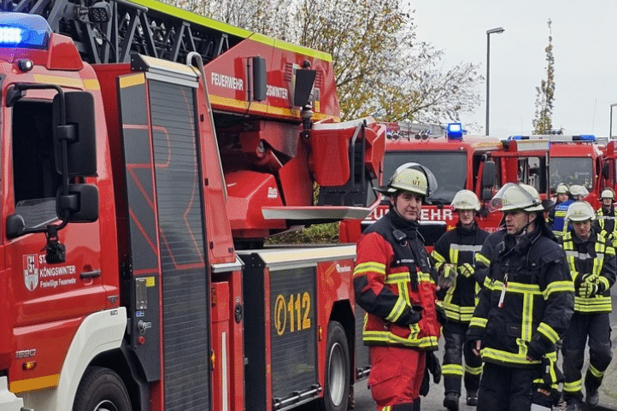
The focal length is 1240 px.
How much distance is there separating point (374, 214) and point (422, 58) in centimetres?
1563

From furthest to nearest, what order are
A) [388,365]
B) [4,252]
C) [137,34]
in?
1. [137,34]
2. [388,365]
3. [4,252]

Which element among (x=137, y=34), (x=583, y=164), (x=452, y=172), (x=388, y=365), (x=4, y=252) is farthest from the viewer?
(x=583, y=164)

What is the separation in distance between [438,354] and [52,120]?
30.0 ft

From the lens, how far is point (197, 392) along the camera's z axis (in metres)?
7.67

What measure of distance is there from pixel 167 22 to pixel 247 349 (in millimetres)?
2516

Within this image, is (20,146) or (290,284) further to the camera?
(290,284)

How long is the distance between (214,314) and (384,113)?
2394 centimetres

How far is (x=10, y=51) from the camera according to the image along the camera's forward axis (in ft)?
20.8

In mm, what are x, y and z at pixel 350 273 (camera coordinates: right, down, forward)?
(355, 574, 10458)

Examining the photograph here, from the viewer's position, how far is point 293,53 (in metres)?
11.0

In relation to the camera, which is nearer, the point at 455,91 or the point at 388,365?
the point at 388,365

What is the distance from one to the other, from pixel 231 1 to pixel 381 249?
76.0 feet

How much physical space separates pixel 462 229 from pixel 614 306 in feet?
31.5

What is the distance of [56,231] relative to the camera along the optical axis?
20.5ft

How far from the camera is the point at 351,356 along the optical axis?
34.8 feet

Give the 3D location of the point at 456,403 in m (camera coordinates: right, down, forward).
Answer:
(1.29, 1.72, 10.80)

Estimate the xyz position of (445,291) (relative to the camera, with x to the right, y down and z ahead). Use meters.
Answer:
(1.20, 0.76, 10.92)

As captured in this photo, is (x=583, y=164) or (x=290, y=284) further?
(x=583, y=164)

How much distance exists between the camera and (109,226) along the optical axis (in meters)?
6.83

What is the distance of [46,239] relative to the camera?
20.4 feet

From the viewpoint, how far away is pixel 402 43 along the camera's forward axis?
104 feet

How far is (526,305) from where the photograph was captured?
7.67 m
